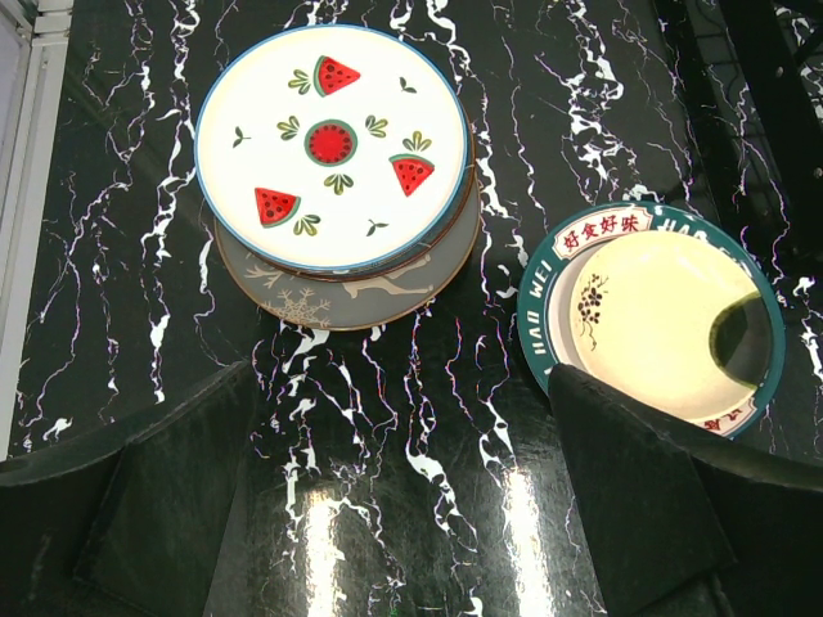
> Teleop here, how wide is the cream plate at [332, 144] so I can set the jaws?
Approximately 0.203 m.
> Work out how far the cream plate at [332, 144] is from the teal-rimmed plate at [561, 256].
Approximately 0.202 m.
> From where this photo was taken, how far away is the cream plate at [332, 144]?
Approximately 0.392 m.
